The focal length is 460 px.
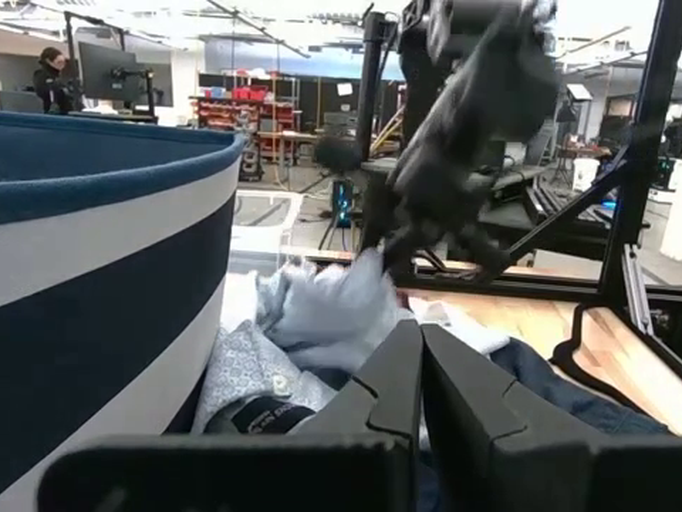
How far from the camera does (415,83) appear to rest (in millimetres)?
614

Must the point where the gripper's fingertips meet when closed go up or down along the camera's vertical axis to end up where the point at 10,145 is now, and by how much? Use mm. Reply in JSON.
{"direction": "up", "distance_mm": 106}

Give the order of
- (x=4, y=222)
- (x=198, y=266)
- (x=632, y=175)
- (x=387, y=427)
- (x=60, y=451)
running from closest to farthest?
(x=387, y=427), (x=4, y=222), (x=60, y=451), (x=198, y=266), (x=632, y=175)

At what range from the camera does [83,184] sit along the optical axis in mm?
155

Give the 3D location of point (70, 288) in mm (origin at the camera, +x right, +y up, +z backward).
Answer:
(-93, -11, -166)

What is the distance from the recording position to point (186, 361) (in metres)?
0.318

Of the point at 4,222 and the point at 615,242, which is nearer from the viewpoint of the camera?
the point at 4,222

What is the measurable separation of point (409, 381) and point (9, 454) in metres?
0.159

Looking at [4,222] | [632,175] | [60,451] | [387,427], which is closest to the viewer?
[387,427]

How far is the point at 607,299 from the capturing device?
93.5 centimetres

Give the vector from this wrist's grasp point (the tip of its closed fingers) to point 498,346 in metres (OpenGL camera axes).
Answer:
(0.204, -0.108, -0.526)

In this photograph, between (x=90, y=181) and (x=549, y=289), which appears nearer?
(x=90, y=181)

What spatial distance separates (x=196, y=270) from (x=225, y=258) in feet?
0.266

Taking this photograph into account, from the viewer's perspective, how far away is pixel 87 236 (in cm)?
16.5

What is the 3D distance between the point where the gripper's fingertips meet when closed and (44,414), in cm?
14.8

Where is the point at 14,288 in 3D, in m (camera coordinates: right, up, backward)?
(-0.096, -0.010, -0.143)

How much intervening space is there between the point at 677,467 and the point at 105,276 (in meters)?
0.190

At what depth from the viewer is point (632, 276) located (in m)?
0.887

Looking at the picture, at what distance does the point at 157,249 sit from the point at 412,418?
0.590 feet

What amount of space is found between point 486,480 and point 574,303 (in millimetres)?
1012

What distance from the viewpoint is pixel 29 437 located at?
0.558 ft

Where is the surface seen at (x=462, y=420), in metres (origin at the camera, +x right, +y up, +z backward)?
(0.019, -0.026, -0.071)

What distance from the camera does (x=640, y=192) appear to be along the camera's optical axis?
84.2 cm

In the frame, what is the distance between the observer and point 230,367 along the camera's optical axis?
0.388 meters

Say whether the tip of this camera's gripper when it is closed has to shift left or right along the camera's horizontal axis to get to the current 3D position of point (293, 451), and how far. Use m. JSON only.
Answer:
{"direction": "left", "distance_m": 0.023}

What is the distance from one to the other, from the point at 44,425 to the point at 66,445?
0.021 meters
